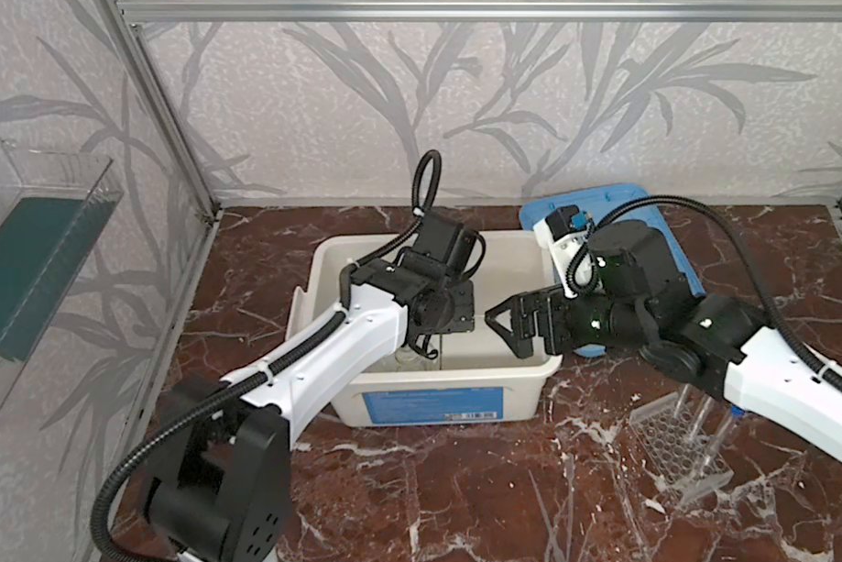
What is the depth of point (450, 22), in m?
1.013
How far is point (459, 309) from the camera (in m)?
0.833
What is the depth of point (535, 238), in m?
0.722
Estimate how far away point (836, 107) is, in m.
1.135
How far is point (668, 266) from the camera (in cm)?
59.5
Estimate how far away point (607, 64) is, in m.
1.070
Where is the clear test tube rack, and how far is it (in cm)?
(676, 438), 92.3 cm
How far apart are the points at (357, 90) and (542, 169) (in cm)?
35.5
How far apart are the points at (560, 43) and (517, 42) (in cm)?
6.7
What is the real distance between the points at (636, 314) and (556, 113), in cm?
62.1
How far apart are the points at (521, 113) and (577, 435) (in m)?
0.535
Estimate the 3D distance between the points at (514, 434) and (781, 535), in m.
0.369
